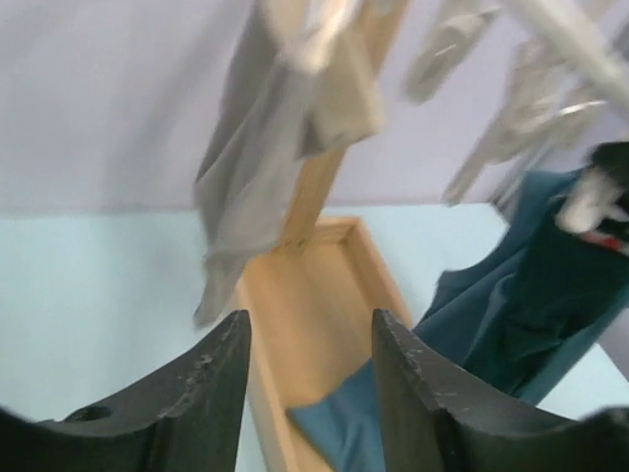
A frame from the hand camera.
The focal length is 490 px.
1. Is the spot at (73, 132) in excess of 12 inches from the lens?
yes
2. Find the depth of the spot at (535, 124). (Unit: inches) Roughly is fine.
12
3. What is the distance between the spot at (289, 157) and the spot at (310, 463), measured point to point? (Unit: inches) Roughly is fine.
16
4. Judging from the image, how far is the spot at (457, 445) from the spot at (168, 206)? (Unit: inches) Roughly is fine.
28
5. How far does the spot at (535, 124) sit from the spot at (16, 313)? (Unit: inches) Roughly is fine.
22
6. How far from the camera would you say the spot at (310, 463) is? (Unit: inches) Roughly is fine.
21
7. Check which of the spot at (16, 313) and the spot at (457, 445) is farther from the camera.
spot at (16, 313)
